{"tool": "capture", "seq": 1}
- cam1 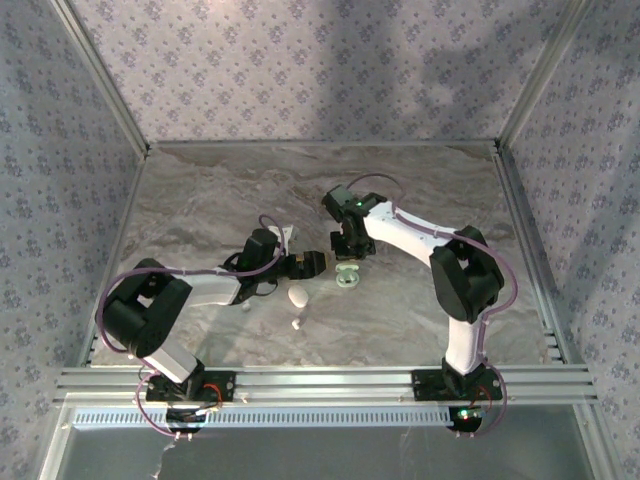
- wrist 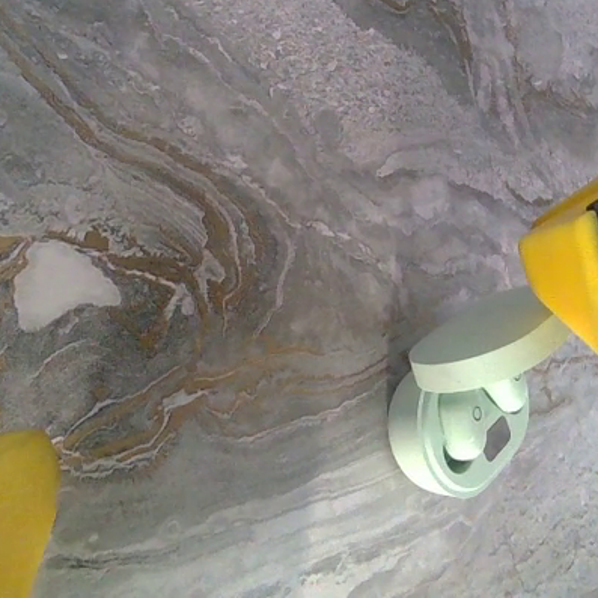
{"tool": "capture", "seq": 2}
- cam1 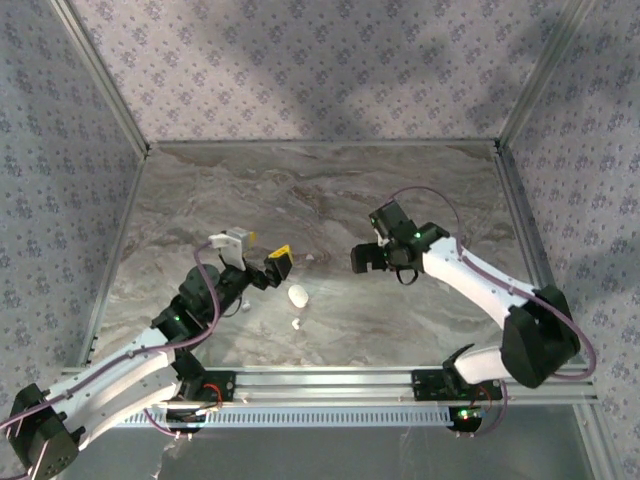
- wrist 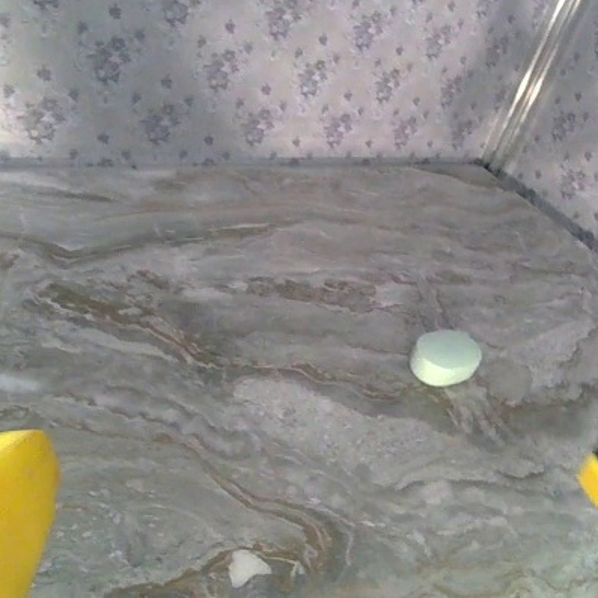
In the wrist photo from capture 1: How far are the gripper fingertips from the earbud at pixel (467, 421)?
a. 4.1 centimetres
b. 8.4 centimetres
b
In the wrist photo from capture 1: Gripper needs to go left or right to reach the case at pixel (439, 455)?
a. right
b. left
a
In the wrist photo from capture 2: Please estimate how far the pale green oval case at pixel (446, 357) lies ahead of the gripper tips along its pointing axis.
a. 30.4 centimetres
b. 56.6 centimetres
a
